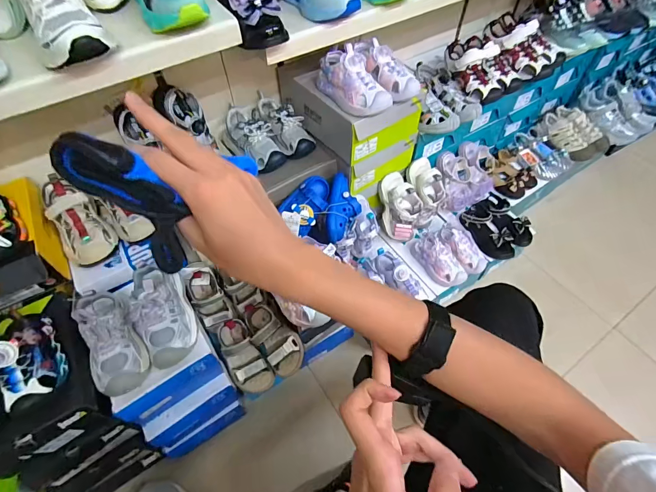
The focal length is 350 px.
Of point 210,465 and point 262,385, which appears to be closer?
point 262,385

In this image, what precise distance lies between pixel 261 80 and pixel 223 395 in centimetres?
77.9

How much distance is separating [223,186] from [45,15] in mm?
459

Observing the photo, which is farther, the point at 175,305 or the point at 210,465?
the point at 210,465

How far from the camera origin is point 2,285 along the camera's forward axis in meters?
0.62

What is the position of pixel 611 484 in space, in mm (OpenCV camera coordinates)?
(182, 153, 223)

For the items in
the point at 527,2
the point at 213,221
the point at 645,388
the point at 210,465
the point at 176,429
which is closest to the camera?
the point at 213,221

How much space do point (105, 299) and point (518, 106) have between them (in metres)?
1.33

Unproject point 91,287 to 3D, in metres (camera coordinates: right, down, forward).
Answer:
(-0.477, 0.083, 0.701)

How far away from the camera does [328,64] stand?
0.77 meters

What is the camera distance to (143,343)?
632 millimetres

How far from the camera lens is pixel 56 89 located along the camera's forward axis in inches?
21.10

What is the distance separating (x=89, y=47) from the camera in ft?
1.57

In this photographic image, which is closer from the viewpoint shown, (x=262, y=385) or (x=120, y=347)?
(x=120, y=347)

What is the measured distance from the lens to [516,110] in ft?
3.94

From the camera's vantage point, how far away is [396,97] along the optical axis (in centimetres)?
75.8

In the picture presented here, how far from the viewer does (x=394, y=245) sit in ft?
3.44

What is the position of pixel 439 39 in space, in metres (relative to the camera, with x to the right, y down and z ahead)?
(0.396, -0.731, 1.230)

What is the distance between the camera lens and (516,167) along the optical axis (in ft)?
4.00

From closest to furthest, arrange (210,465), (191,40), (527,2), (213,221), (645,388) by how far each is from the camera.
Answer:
(213,221) → (191,40) → (210,465) → (645,388) → (527,2)

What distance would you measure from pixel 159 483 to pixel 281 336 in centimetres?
45.3

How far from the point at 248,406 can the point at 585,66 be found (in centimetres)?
167.1

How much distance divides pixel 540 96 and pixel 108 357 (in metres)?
1.50
